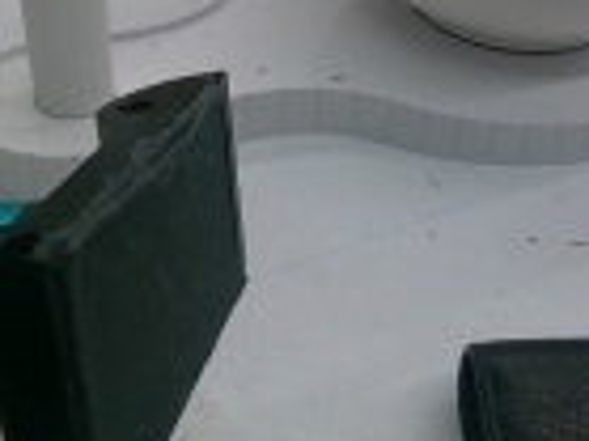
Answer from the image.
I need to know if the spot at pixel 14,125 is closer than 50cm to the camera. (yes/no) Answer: yes
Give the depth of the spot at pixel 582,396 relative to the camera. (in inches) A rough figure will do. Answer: 7in
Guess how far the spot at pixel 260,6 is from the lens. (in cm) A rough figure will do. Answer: 30cm
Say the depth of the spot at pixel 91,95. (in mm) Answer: 253mm
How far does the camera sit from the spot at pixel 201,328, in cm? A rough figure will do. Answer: 9cm
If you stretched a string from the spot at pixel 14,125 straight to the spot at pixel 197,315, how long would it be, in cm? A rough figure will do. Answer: 17cm
